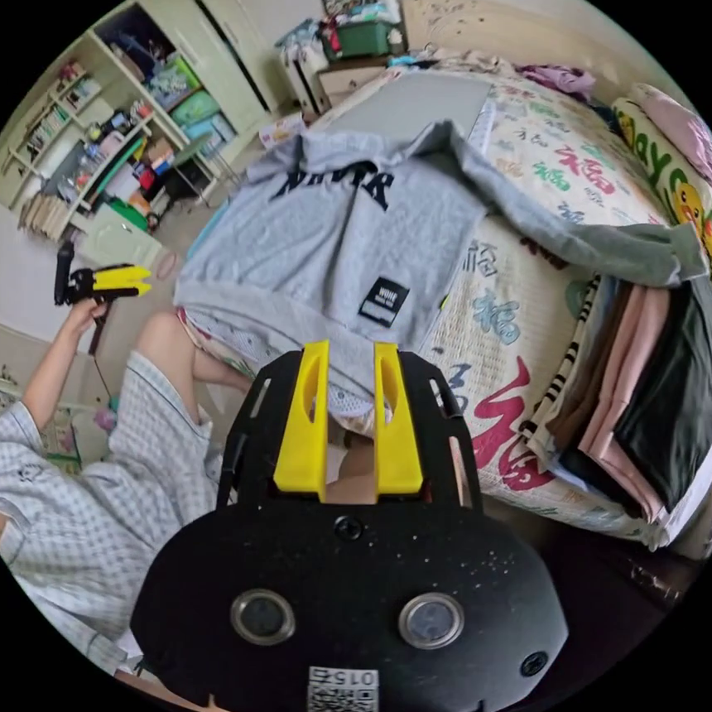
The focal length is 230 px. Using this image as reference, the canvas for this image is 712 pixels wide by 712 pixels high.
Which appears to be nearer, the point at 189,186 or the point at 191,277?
the point at 191,277

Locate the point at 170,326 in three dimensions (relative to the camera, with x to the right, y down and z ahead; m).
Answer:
(-0.520, -0.080, 0.532)

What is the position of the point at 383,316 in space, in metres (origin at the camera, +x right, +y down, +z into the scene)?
(0.048, -0.068, 0.400)

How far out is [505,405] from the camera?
1.100 feet

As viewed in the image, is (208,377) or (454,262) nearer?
(454,262)

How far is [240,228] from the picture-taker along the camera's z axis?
52.9cm

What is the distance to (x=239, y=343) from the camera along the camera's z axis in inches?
19.02

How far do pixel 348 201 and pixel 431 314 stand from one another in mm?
334

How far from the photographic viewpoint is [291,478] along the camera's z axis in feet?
0.20

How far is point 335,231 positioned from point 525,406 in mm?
497

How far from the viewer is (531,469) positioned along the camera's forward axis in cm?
31.1

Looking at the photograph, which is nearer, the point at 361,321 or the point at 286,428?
the point at 286,428

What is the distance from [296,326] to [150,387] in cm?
43.7

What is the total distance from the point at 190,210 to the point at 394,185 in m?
2.37

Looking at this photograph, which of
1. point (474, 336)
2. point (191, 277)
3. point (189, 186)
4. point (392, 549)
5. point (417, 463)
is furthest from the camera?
point (189, 186)

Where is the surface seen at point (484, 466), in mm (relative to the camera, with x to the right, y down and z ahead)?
(222, 191, 344)

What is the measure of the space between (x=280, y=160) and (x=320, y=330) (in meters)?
0.58

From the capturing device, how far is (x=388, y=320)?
396mm

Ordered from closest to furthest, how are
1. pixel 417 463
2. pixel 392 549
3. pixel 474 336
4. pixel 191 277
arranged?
pixel 392 549 → pixel 417 463 → pixel 474 336 → pixel 191 277

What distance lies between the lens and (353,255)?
0.43 meters

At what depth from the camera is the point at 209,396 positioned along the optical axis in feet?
3.67

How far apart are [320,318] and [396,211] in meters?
0.29

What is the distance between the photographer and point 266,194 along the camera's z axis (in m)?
0.55
